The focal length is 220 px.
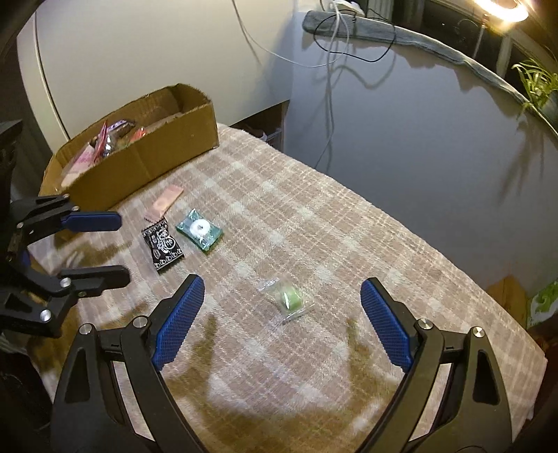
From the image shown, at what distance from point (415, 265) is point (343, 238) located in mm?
74

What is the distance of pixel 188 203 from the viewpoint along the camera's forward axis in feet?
0.674

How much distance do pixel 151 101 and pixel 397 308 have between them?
16.59 inches

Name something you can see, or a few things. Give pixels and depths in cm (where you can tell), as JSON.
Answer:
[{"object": "ring light", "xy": [502, 8]}, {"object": "black packet", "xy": [161, 245], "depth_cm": 16.6}, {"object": "green candy", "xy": [287, 299], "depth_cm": 14.3}]

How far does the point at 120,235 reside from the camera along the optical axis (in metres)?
0.180

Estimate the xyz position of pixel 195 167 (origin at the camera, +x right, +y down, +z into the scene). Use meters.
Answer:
(-0.101, -0.063, 0.239)

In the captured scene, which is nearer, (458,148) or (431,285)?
(431,285)

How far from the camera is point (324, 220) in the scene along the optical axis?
7.66 inches

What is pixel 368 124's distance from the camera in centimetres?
52.4

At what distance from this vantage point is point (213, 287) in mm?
156

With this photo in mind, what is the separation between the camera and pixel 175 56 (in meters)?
0.301

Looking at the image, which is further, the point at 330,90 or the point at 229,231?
the point at 330,90

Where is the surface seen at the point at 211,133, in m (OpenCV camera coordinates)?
(-0.085, -0.107, 0.243)

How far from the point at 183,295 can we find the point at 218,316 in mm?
63

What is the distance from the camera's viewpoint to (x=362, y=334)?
134mm

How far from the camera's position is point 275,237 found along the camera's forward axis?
183mm

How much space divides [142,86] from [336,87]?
19.65 inches

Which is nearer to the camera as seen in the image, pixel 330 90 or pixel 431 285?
pixel 431 285
